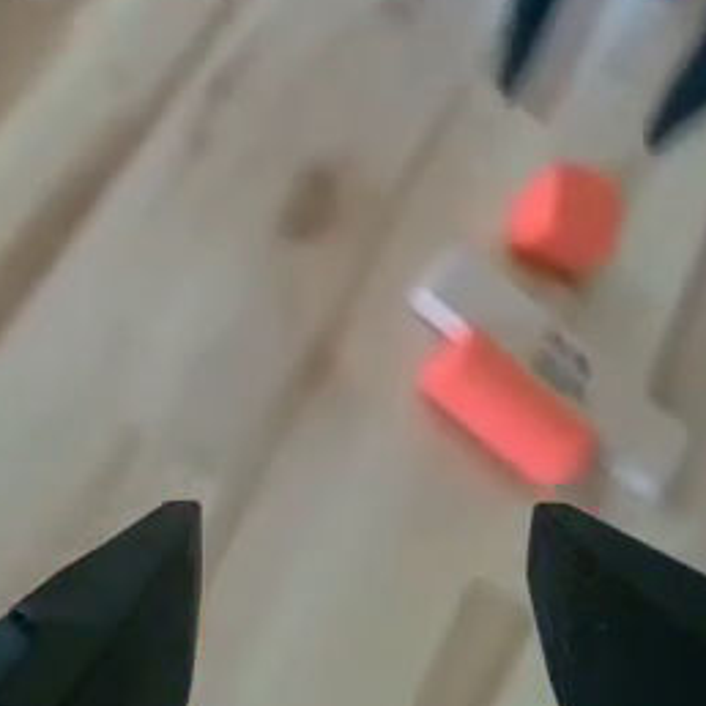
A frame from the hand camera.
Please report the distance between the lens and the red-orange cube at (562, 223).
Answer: 33.7 centimeters.
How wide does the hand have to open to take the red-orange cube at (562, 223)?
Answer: 4.2 centimeters.
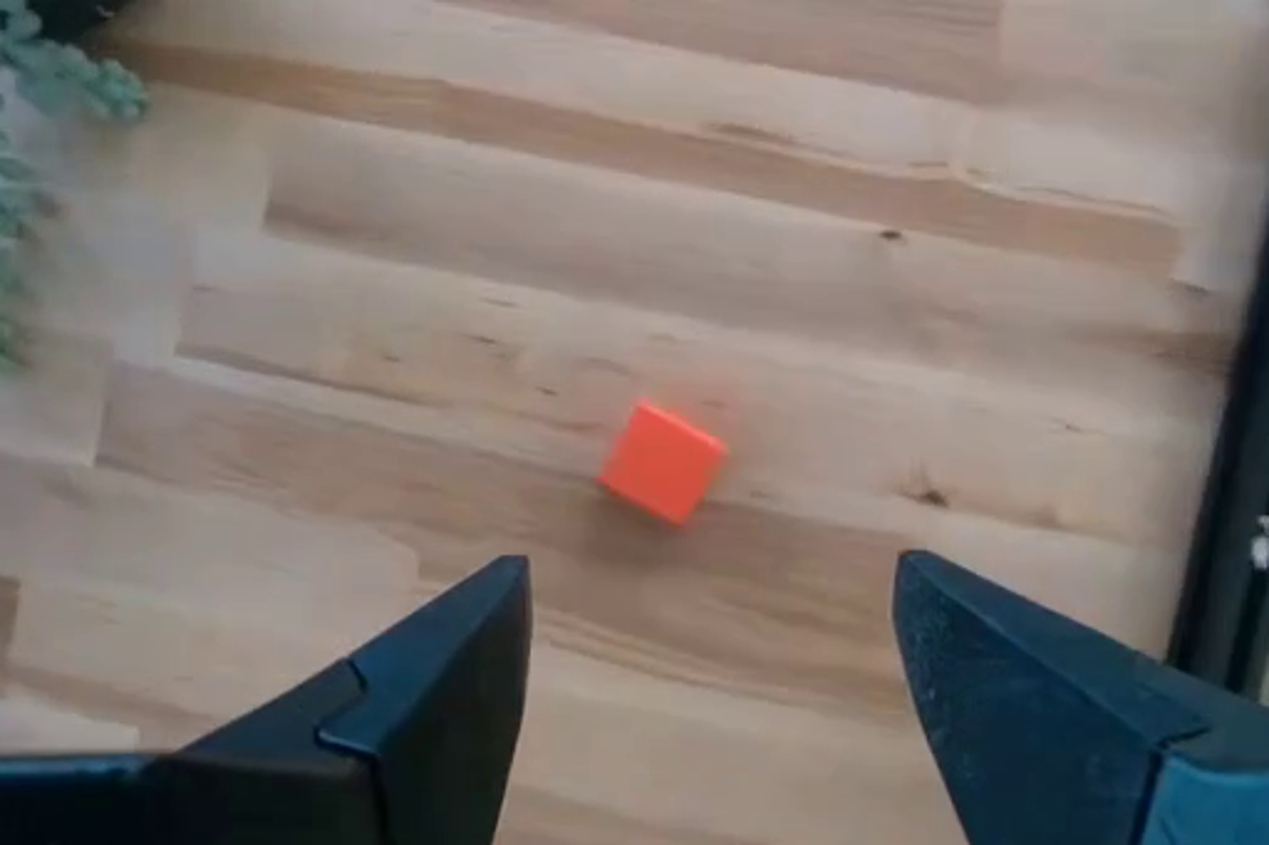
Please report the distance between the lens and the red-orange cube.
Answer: 25.4 centimeters.
